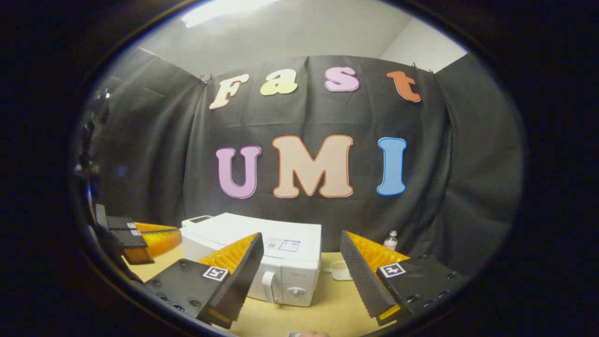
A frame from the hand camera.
(1) I want the one farther from the camera, the spot at pixel (373, 73) or the spot at pixel (195, 229).
Solution: the spot at pixel (373, 73)
(2) How far away from the viewer does the spot at pixel (411, 135) sit?
Solution: 22.9 inches
(3) For this image, determine the depth of the spot at pixel (181, 158).
Solution: 30.1 inches
(4) Please give distance of the spot at pixel (181, 158) from the spot at pixel (195, 229).
Solution: 27.2 inches
